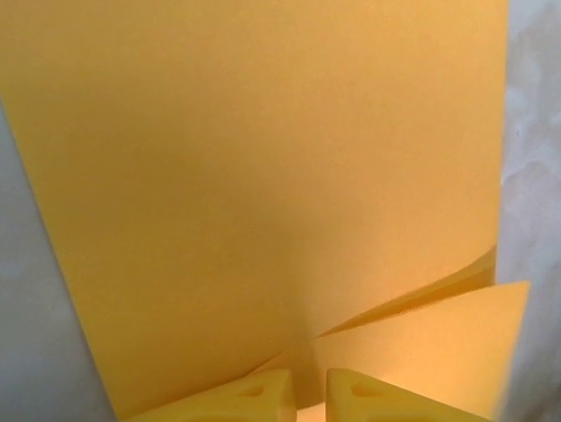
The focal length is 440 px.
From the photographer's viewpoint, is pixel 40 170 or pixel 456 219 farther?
pixel 456 219

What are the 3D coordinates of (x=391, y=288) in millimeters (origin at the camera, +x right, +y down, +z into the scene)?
(26, 18, 101)

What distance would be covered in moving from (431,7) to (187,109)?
5.6 centimetres

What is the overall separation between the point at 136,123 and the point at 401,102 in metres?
0.053

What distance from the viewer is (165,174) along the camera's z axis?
2.81 inches

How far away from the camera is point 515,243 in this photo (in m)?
0.122

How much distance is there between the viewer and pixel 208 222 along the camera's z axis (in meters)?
0.076

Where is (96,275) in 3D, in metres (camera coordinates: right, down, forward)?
(-0.029, 0.010, 0.069)

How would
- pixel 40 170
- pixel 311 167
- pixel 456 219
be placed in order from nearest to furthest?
pixel 40 170 → pixel 311 167 → pixel 456 219

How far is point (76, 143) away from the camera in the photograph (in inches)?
2.54

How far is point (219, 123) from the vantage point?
0.074 metres

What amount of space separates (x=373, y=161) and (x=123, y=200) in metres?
0.049

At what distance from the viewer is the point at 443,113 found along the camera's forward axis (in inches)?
3.84

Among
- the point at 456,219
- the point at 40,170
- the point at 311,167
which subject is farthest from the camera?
the point at 456,219

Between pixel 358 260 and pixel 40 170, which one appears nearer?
pixel 40 170

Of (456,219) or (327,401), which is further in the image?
(456,219)

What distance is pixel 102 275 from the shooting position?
0.070 m

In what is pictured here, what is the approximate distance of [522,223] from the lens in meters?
0.122

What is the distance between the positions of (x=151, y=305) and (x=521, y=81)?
0.333 ft

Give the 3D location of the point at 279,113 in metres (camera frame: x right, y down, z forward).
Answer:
(0.000, -0.017, 0.078)

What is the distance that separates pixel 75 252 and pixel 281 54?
46 millimetres

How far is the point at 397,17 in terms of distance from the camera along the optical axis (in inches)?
3.38
